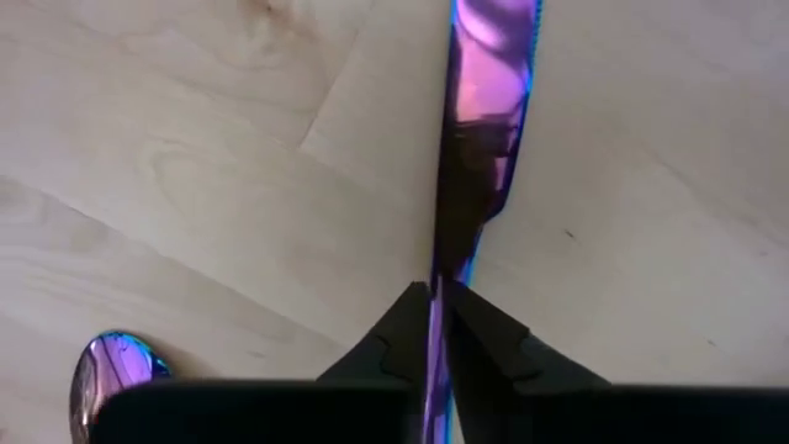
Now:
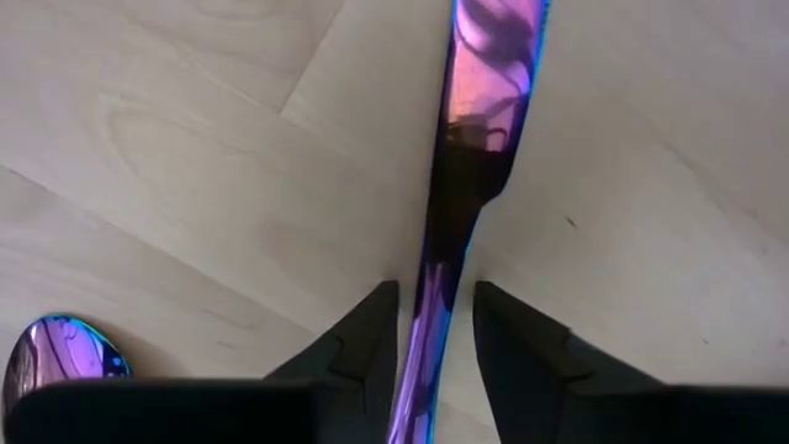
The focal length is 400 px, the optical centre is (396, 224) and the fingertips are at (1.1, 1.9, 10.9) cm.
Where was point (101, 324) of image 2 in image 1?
[146, 338]
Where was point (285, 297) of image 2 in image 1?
[309, 311]
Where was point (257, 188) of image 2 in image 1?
[280, 215]
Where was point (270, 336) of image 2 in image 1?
[298, 345]
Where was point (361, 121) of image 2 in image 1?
[371, 151]
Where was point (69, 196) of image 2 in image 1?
[120, 229]
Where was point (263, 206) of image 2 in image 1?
[286, 231]
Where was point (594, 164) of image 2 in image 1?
[588, 180]
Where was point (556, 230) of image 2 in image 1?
[555, 242]
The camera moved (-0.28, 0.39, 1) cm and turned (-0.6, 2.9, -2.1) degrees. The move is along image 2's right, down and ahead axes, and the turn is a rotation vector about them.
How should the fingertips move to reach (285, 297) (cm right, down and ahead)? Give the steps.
Match in image 1: (309, 311)
Lens distortion: small
Without the rotation = (309, 311) rotated by (0.6, -2.9, 2.1) degrees = (285, 304)
Disparity in y = 304 - 297 = 7 px, too small to triangulate
Estimated depth ≈ 10.5 cm
Right of the camera = (x - centre x) * depth / focal length = (285 - 396) * 10.5 / 400 = -2.9 cm
Down from the camera = (y - centre y) * depth / focal length = (297 - 224) * 10.5 / 400 = 1.9 cm
Offset = (right, down, depth) - fingertips = (-2.9, 1.9, 10.5) - (1.1, 1.9, 10.9) = (-4.0, 0.0, -0.4) cm
If I closed now, would that point be between the fingertips? maybe
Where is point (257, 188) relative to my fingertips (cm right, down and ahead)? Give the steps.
Match in image 1: (280, 215)
Lens distortion: small, but the point shifts too little to triangulate reliably
Estimated depth ≈ 9.5 cm
Right of the camera = (x - centre x) * depth / focal length = (257 - 396) * 9.5 / 400 = -3.3 cm
Down from the camera = (y - centre y) * depth / focal length = (188 - 224) * 9.5 / 400 = -0.9 cm
Offset = (right, down, depth) - fingertips = (-3.3, -0.9, 9.5) - (1.1, 1.9, 10.9) = (-4.4, -2.8, -1.4) cm
If I closed now, would that point be between the fingertips? no
